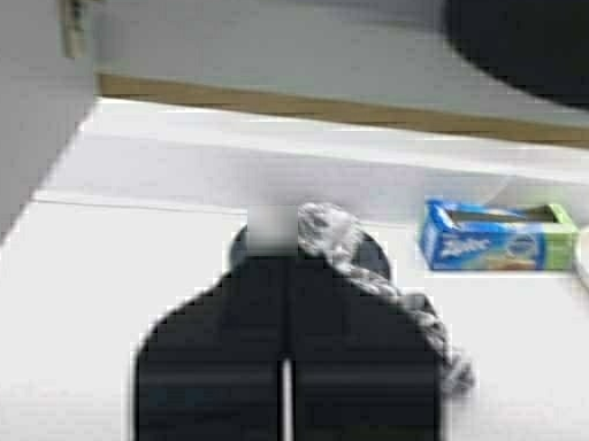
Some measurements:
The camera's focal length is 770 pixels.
camera range to point <483, 200> = 94.4 cm
further back: point <445, 260> or point <107, 430> = Point <445, 260>
sensor-to-point <123, 203> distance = 94.0 cm
range to point <38, 419> = 68.8 cm
d(point <107, 430>, point <123, 203>) = 33.1 cm
depth to point <177, 215> = 94.5 cm
lens-to-point <350, 196> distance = 94.8 cm
